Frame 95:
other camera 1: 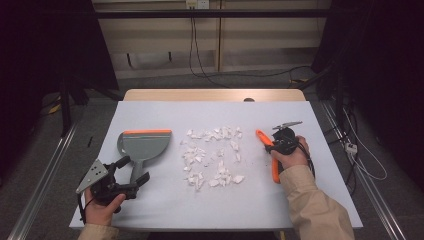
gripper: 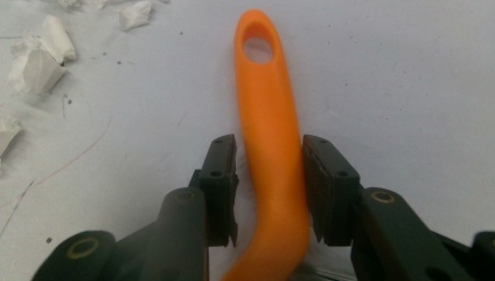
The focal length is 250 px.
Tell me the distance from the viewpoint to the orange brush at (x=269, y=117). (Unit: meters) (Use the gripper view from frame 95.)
About 0.090 m from the camera.

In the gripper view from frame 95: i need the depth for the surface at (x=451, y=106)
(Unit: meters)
0.124 m from the camera.

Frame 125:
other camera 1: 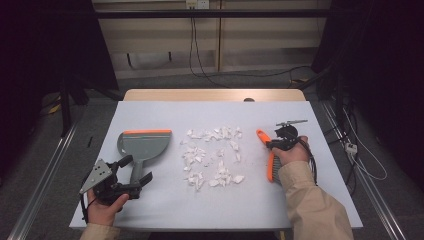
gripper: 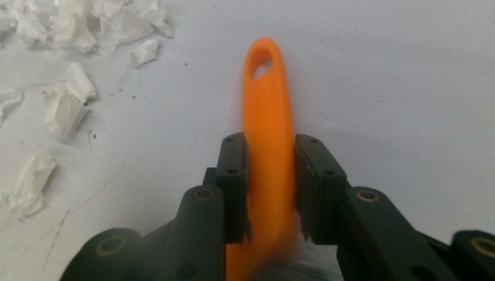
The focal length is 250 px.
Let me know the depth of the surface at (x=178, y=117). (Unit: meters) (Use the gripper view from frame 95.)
It's about 0.121 m away.

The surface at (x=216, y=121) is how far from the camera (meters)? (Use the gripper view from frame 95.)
Close to 0.121 m.

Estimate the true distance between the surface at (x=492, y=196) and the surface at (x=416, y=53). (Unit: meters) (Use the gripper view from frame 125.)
approx 0.081 m

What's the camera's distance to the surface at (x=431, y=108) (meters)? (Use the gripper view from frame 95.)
Around 0.124 m.

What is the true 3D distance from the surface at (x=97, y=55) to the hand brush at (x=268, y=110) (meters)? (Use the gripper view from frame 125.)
About 0.130 m, straight-line.

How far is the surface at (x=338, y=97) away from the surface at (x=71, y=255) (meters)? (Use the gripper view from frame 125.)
Just about 0.154 m.

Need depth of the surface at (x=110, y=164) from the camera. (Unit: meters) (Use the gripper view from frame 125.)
Somewhere near 0.133 m.

